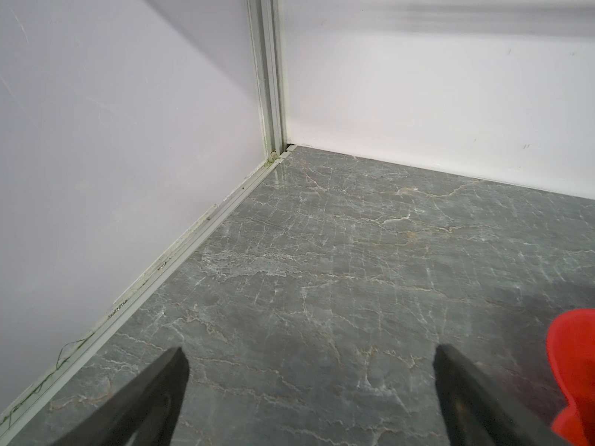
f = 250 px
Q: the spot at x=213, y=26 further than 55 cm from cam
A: no
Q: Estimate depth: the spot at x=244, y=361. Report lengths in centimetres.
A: 19.8 cm
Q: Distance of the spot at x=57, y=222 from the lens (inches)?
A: 8.8 in
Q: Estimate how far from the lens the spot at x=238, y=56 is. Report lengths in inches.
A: 14.7 in
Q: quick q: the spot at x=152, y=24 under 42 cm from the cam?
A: yes
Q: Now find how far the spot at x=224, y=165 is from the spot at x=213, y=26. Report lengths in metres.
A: 0.170 m
